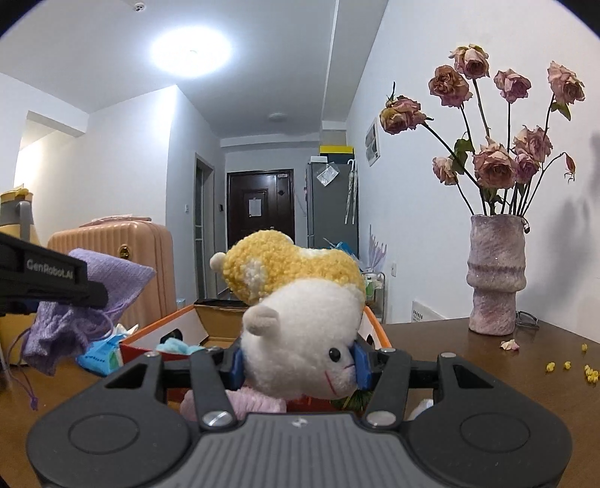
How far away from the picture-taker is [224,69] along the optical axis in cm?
224.1

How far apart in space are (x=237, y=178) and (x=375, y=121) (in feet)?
10.239

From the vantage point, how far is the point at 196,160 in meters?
3.302

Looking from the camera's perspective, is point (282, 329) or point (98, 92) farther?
point (98, 92)

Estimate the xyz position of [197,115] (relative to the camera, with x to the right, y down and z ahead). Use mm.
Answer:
(-1370, -2072, 3123)

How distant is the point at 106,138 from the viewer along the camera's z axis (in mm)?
2399

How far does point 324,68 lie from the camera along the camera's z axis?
2318 mm

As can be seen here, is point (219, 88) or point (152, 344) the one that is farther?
point (219, 88)

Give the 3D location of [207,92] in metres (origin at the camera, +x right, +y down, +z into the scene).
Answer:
(-1.102, -2.105, 2.670)

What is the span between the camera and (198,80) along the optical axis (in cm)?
237.2

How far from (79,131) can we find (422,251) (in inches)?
152.92

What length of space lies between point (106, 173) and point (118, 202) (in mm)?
420

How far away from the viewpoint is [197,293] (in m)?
3.421

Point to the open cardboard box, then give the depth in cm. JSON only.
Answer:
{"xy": [165, 330], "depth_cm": 39.1}

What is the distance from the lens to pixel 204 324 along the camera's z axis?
50.7 cm

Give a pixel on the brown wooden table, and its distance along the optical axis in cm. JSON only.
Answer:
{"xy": [468, 349], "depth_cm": 41.1}

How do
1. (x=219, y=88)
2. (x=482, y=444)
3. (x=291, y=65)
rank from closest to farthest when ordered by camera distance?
(x=482, y=444) → (x=291, y=65) → (x=219, y=88)

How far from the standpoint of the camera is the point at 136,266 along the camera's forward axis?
21.3 cm

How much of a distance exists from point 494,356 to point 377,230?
76.26 inches

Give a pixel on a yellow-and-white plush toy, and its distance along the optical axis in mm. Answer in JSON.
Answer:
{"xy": [300, 319], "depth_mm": 120}
